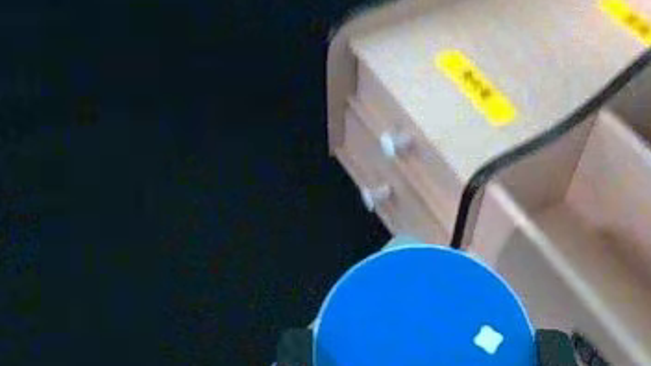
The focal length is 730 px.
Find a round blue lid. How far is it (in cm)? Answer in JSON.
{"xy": [422, 339], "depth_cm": 15.6}
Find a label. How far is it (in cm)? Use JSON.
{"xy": [455, 65], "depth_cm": 35.1}
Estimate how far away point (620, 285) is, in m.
0.320
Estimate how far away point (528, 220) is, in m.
0.283
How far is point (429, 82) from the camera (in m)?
0.342
